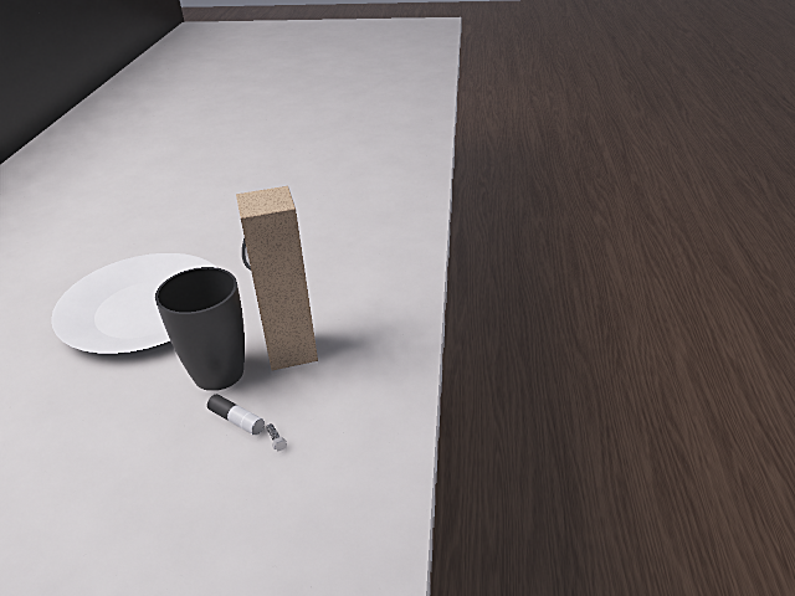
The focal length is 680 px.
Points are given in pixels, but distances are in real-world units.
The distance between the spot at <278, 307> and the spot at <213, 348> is 0.08 m.
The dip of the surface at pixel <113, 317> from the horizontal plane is 0 deg.
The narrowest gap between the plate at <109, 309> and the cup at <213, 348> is 0.03 m.
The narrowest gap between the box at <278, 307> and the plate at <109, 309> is 0.08 m.
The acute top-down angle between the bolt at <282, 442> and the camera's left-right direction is 60 deg.
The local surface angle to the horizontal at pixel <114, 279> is 20 deg.
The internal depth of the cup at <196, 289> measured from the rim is 0.11 m.
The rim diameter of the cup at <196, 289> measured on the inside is 0.08 m.
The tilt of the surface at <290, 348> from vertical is 0 deg.
